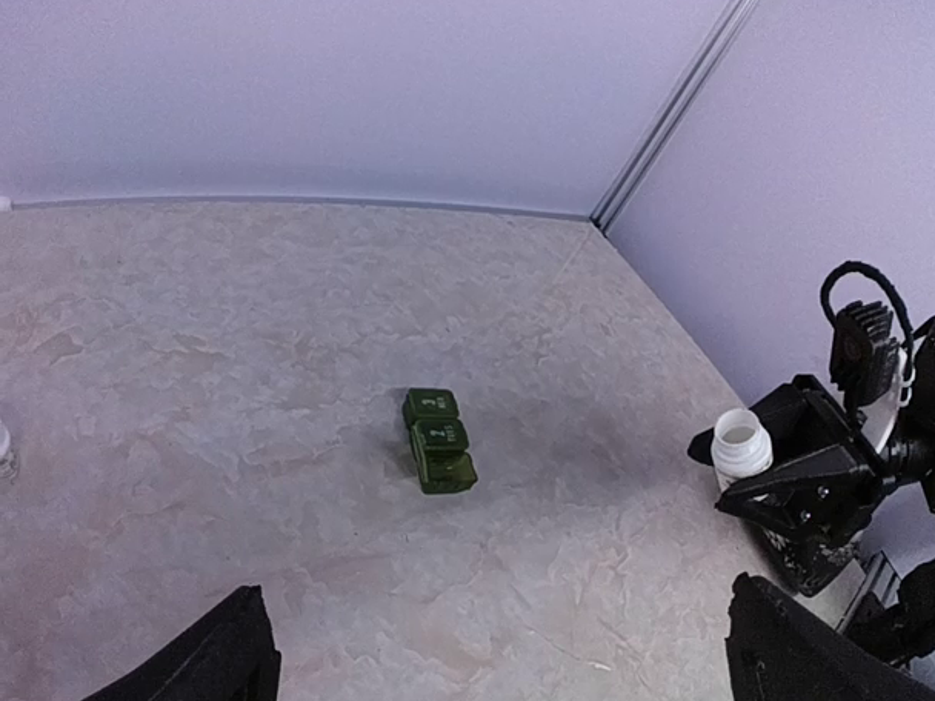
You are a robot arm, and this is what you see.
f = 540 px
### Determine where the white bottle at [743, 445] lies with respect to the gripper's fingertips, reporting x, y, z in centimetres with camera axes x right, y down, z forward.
12.5, -0.2, 15.8

